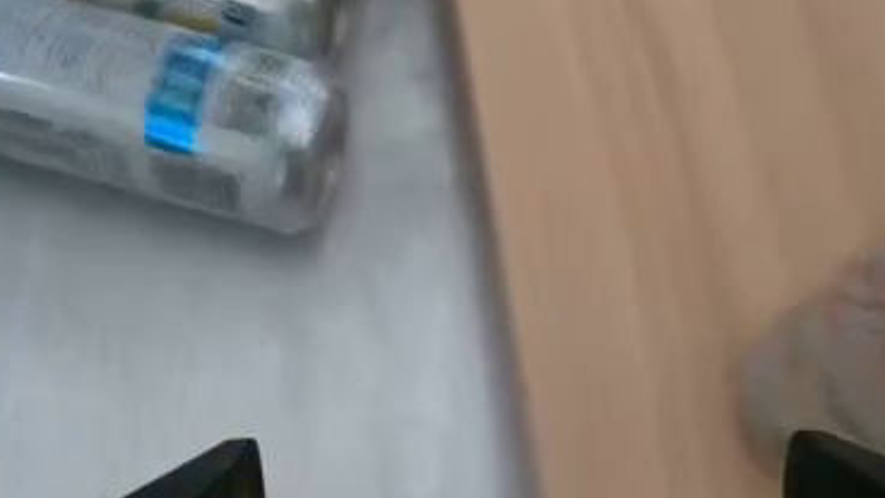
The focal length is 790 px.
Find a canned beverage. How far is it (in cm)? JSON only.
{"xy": [176, 114], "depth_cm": 23.7}
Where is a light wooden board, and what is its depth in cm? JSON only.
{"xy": [744, 75], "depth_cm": 26.0}
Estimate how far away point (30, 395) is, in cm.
26.7
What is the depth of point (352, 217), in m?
0.290
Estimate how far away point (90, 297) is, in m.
0.277
